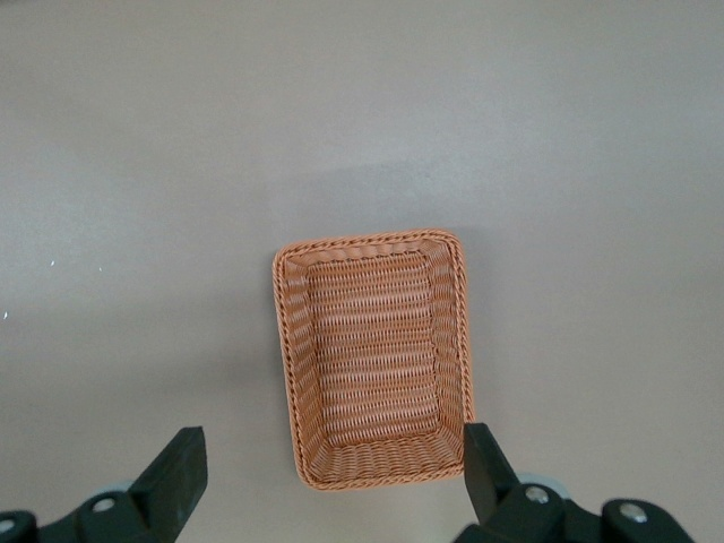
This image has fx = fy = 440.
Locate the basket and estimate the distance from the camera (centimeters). 330,434, 64.4 cm
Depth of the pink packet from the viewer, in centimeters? No pink packet in view, so I can't say.
